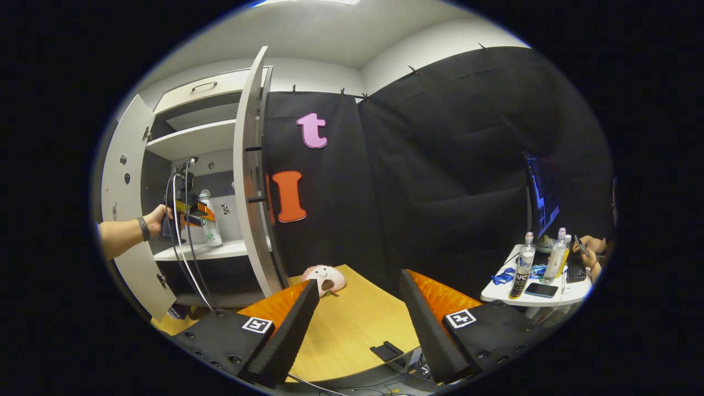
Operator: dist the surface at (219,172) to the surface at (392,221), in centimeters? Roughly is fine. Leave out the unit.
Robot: 107
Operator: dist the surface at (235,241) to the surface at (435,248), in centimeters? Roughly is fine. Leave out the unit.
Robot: 102
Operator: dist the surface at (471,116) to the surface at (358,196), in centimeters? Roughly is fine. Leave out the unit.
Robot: 89
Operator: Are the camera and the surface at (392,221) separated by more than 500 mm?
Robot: yep
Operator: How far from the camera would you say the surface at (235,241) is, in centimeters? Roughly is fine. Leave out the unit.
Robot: 59
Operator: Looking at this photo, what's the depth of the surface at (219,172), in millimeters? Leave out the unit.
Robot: 648
